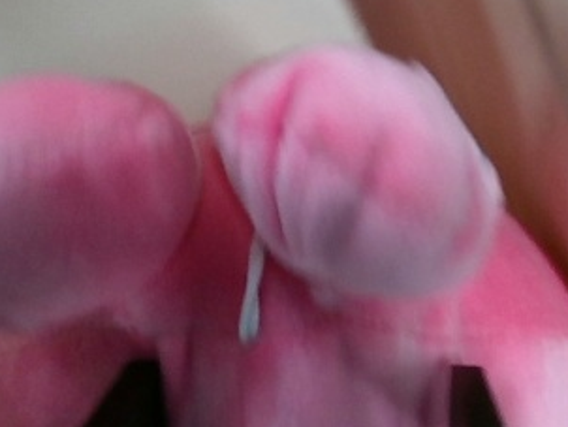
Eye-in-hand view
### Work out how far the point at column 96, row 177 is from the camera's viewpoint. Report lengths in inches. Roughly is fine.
approximately 6in

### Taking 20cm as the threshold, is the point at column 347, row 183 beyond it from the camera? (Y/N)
N

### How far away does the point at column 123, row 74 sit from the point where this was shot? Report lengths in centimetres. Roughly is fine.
approximately 25cm

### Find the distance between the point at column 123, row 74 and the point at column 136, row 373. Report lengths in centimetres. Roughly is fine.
approximately 13cm

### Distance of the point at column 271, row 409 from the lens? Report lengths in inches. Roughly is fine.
approximately 6in

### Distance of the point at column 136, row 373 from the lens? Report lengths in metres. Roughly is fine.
approximately 0.15m

